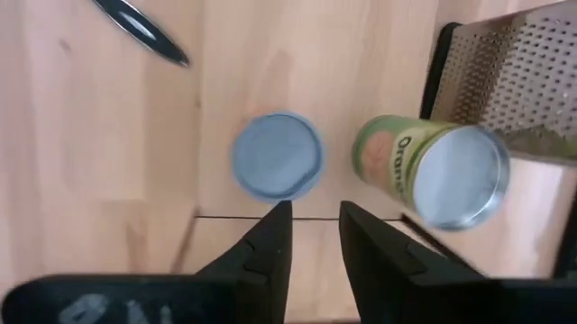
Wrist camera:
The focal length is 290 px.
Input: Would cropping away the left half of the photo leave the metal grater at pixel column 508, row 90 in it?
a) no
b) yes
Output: b
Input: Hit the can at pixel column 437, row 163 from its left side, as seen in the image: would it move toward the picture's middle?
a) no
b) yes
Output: a
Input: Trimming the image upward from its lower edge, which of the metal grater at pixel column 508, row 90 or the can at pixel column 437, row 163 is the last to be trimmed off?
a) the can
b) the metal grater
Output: b
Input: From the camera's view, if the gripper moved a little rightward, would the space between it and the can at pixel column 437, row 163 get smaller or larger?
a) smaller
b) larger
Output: a
